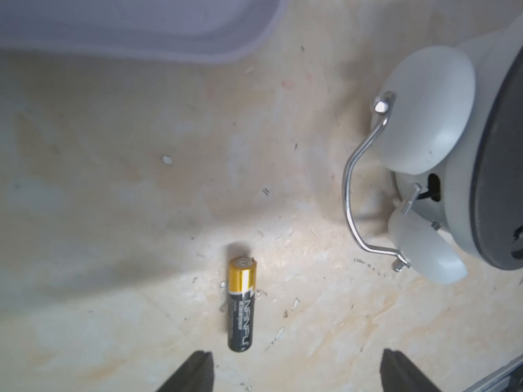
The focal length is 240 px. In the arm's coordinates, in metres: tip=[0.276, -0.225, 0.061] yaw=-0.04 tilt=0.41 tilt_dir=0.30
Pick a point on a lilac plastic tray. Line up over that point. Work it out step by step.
Lilac plastic tray: at (195, 29)
Where the gripper would land: (257, 288)
Gap right in the image ≈ -0.019 m
Gap up in the image ≈ 0.111 m
Image right, in the arm's axes = (cos(yaw), sin(yaw)) = (cos(-0.04), sin(-0.04)) = (0.999, -0.040)
Image up, in the arm's axes = (-sin(yaw), cos(yaw)) = (0.040, 0.999)
Move = gap right * image right + gap up * image up = -0.019 * (0.999, -0.040) + 0.111 * (0.040, 0.999) = (-0.015, 0.112) m
Target = tip + move = (0.276, -0.225) + (-0.015, 0.112) = (0.261, -0.113) m
Length of the move = sqrt((-0.015)^2 + 0.112^2) = 0.113 m
Already lined up (within 0.02 m)? 0.113 >= 0.02, so no
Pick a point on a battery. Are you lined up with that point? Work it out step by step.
Battery: at (243, 265)
Where the gripper would land: (257, 288)
Gap right in the image ≈ -0.009 m
Gap up in the image ≈ 0.022 m
Image right, in the arm's axes = (cos(yaw), sin(yaw)) = (cos(-0.04), sin(-0.04)) = (0.999, -0.040)
Image up, in the arm's axes = (-sin(yaw), cos(yaw)) = (0.040, 0.999)
Move = gap right * image right + gap up * image up = -0.009 * (0.999, -0.040) + 0.022 * (0.040, 0.999) = (-0.008, 0.022) m
Target = tip + move = (0.276, -0.225) + (-0.008, 0.022) = (0.268, -0.203) m
Length of the move = sqrt((-0.008)^2 + 0.022^2) = 0.023 m
Lined up (within 0.02 m)? 0.023 >= 0.02, so no
